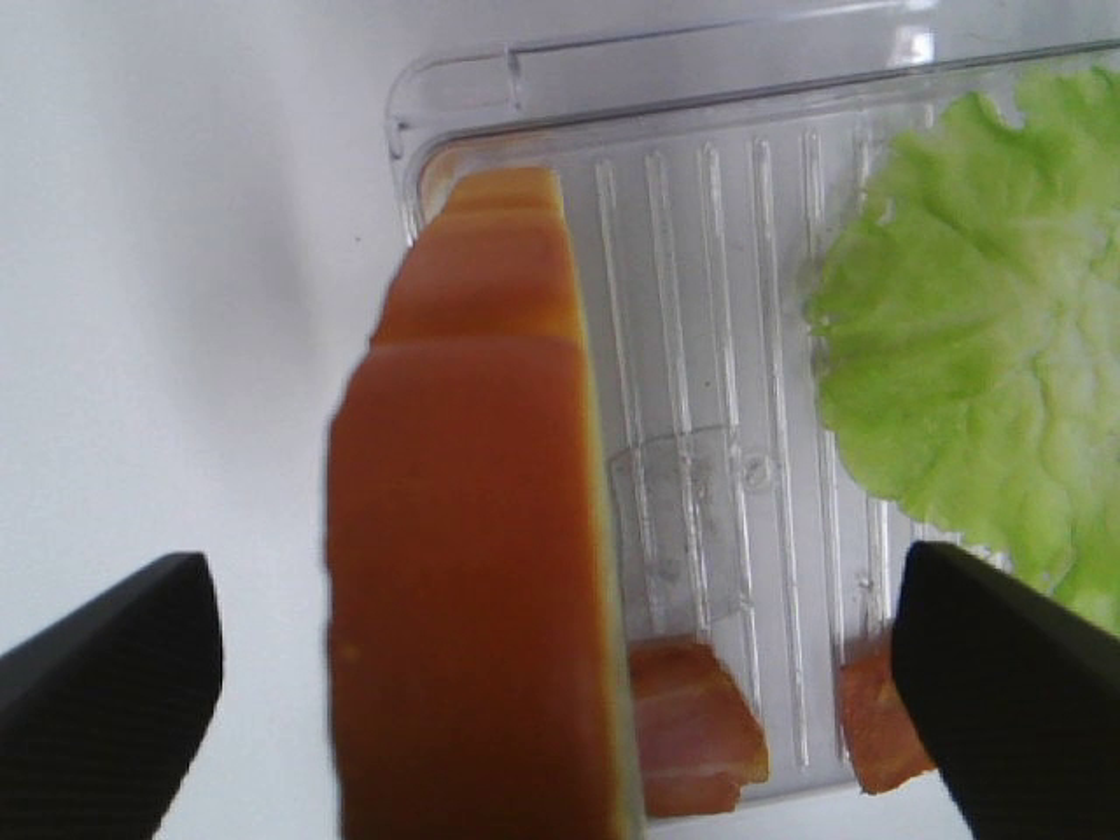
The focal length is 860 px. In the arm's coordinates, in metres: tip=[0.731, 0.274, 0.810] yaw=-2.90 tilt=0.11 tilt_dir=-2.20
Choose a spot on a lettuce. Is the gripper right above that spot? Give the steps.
Lettuce: pixel (963, 307)
Spot straight below the gripper: (520, 423)
Gap right in the picture ~ 0.089 m
Gap up in the picture ~ 0.031 m
Picture right, in the arm's axes = (cos(yaw), sin(yaw)) = (cos(-2.90), sin(-2.90)) = (-0.971, -0.239)
Picture up, in the arm's axes = (-sin(yaw), cos(yaw)) = (0.239, -0.971)
Move = gap right * picture right + gap up * picture up = 0.089 * (-0.971, -0.239) + 0.031 * (0.239, -0.971) = (-0.079, -0.051) m
New position = tip + move = (0.731, 0.274) + (-0.079, -0.051) = (0.652, 0.223) m
Length of the move = sqrt((-0.079)**2 + (-0.051)**2) = 0.094 m
Lined up (within 0.02 m)? 0.094 >= 0.02, so no
